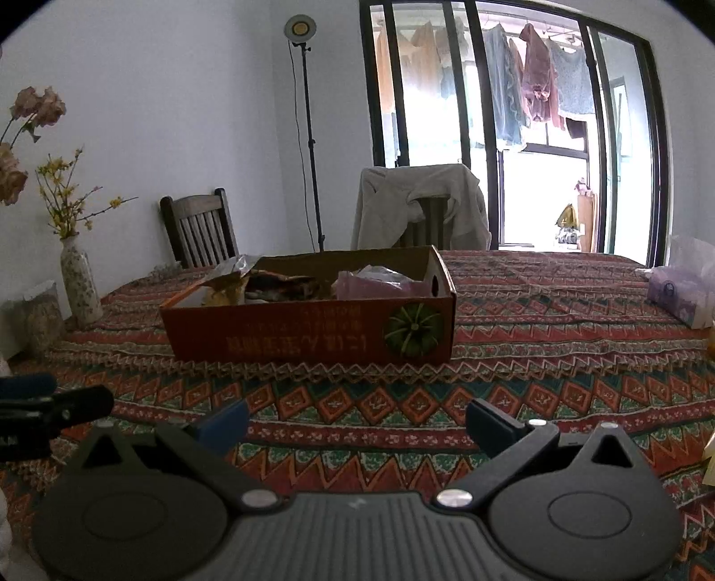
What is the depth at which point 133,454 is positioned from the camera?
0.203 ft

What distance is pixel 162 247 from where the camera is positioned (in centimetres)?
93.1

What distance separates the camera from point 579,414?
0.722ft

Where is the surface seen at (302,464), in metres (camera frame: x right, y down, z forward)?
(-0.039, 0.098, 0.215)

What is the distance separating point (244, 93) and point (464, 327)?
1694 millimetres

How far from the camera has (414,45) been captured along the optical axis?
169.9 centimetres

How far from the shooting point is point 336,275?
0.528m

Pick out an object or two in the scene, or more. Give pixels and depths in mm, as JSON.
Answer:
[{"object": "purple packet", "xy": [376, 284], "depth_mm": 324}]

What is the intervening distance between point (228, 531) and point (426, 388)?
25.5cm

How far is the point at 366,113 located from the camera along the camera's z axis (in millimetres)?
1761

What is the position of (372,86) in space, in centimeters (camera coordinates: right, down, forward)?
(8.8, -148.0, 169.2)

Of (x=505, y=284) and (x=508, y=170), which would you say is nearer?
(x=505, y=284)

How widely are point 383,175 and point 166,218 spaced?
814 millimetres

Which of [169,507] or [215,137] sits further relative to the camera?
[215,137]

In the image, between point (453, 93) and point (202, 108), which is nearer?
point (202, 108)

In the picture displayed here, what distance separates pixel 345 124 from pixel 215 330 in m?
1.890

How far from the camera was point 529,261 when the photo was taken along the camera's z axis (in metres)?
0.639

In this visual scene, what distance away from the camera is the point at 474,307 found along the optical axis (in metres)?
0.440
